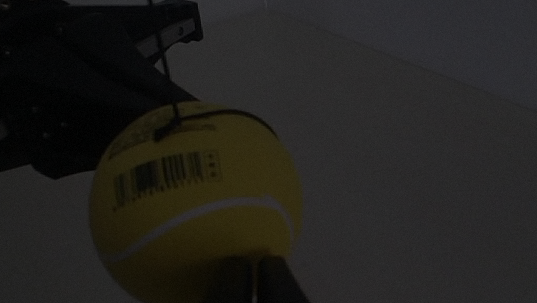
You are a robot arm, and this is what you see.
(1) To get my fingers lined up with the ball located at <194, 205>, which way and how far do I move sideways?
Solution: 1.3 centimeters to the left, roughly.
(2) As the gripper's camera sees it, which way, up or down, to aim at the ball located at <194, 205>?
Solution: Shift up, then it points at the ball located at <194, 205>.
